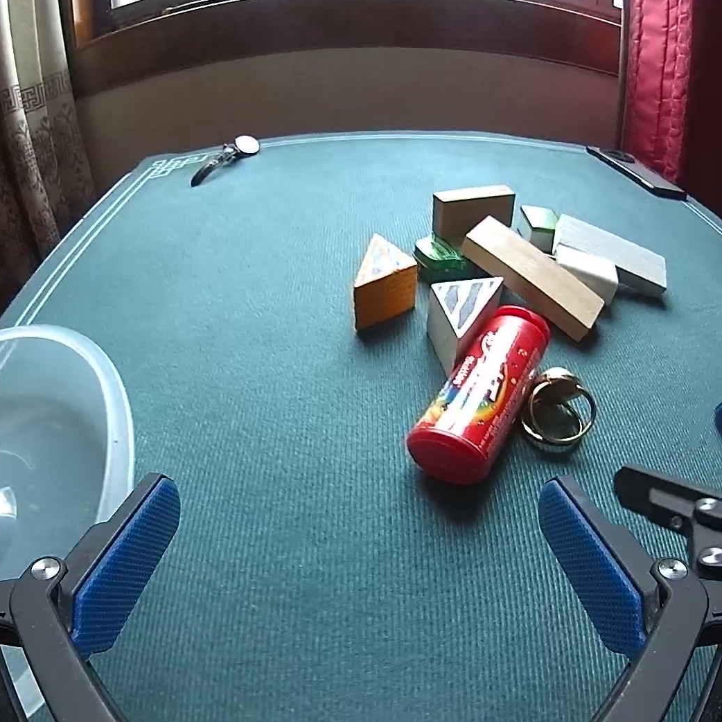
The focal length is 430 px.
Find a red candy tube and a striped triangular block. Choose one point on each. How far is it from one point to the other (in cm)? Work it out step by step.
Red candy tube: pixel (478, 395), depth ≈ 16.1 cm
Striped triangular block: pixel (461, 312), depth ≈ 19.6 cm
Gap in the image plane ≈ 3.6 cm
Depth gap = 19.6 − 16.1 = 3.5 cm
Total distance = √(gap in the image plane² + depth gap²) = √(3.6² + 3.5²) = 5.0 cm
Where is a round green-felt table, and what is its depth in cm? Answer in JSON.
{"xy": [253, 367], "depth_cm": 21.6}
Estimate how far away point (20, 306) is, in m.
0.273
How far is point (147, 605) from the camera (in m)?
0.125
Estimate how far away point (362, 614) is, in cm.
12.7
